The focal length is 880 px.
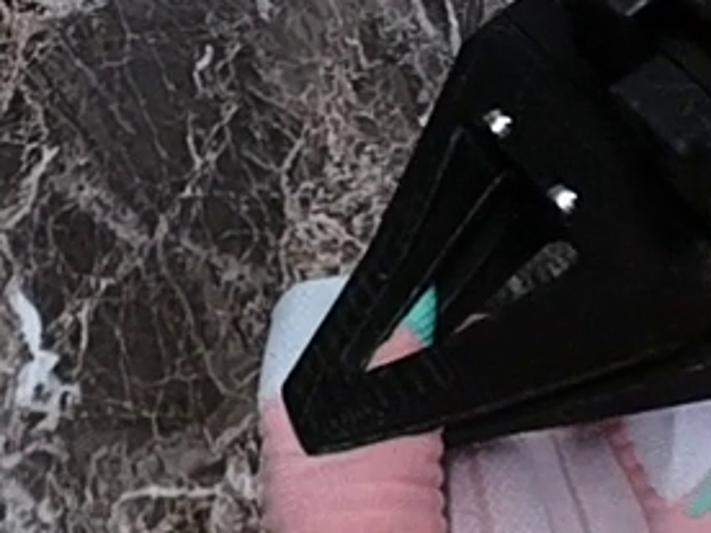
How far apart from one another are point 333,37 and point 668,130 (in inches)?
5.56

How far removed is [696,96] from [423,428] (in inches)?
2.86

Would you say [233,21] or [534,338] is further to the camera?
[233,21]

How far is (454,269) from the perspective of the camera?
0.17 m

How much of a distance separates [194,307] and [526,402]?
0.07 metres

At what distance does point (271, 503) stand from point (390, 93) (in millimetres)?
116

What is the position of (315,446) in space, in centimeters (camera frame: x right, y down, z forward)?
(-0.7, 3.2, 15.3)

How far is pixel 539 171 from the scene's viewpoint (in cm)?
13.7

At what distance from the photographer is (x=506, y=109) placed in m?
0.14

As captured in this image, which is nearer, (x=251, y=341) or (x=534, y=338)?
(x=534, y=338)

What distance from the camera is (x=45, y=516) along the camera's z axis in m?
0.16

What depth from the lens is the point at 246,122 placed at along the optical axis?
21.1 centimetres

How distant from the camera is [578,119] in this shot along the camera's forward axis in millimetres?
136

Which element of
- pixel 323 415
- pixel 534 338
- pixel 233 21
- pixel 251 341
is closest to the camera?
pixel 534 338

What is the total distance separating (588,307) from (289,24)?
0.13 metres

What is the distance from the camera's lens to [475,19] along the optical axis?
0.25m

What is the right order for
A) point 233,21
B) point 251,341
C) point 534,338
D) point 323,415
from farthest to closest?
point 233,21 > point 251,341 > point 323,415 > point 534,338

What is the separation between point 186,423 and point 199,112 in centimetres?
7.7

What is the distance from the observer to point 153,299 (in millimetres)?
184

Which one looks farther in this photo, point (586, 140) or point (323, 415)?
point (323, 415)

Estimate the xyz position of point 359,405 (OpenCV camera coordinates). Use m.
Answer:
(0.001, 0.024, 0.151)

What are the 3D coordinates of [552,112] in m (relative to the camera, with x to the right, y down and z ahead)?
(0.032, -0.025, 0.139)

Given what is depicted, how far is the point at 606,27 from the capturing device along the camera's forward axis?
117 mm
